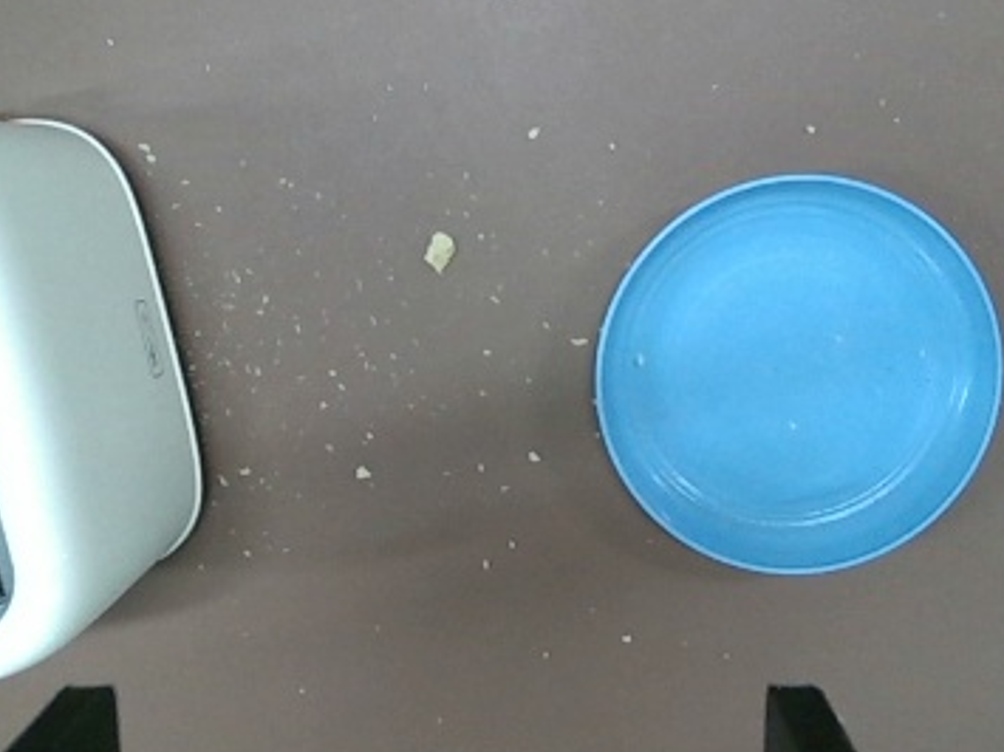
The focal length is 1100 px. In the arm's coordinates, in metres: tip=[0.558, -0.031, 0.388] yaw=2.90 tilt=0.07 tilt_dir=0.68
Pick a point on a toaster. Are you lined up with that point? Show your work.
Toaster: at (69, 366)
Going straight down, the gripper lands at: (530, 303)
Offset right in the picture ≈ -0.179 m
Offset up in the picture ≈ -0.002 m
Picture right, in the arm's axes = (cos(yaw), sin(yaw)) = (cos(2.90), sin(2.90)) = (-0.971, 0.239)
Picture up, in the arm's axes = (-sin(yaw), cos(yaw)) = (-0.239, -0.971)
Move = offset right × picture right + offset up × picture up = -0.179 × (-0.971, 0.239) + (-0.002) × (-0.239, -0.971) = (0.174, -0.041) m
Goal = tip + move = (0.558, -0.031) + (0.174, -0.041) = (0.732, -0.072) m
Length of the move = √(0.174² + (-0.041)²) = 0.179 m
Lined up (within 0.02 m)? 0.179 ≥ 0.02, so no
